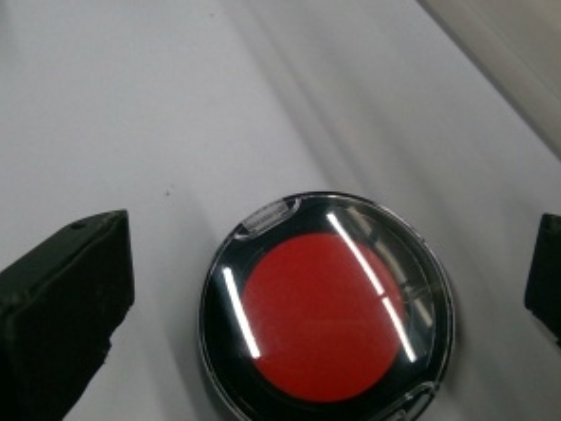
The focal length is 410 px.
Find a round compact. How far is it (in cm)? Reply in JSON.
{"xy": [325, 311], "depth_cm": 10.1}
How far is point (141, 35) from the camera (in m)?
0.152
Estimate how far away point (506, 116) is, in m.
0.128
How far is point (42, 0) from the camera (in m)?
0.164
